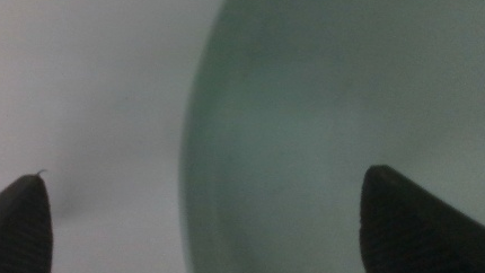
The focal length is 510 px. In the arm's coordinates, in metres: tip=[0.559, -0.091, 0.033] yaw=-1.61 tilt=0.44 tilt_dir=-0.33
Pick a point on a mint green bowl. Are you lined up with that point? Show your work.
Mint green bowl: at (375, 65)
Spot straight below the gripper: (197, 188)
Offset right in the image ≈ 0.052 m
Offset up in the image ≈ 0.032 m
Image right, in the arm's axes = (cos(yaw), sin(yaw)) = (cos(-1.61), sin(-1.61)) = (-0.039, -0.999)
Image up, in the arm's axes = (-sin(yaw), cos(yaw)) = (0.999, -0.039)
Move = offset right × image right + offset up × image up = 0.052 × (-0.039, -0.999) + 0.032 × (0.999, -0.039) = (0.030, -0.053) m
Target = tip + move = (0.559, -0.091) + (0.030, -0.053) = (0.589, -0.144) m
Length of the move = √(0.030² + (-0.053)²) = 0.061 m
Lined up (within 0.02 m)? 0.061 ≥ 0.02, so no
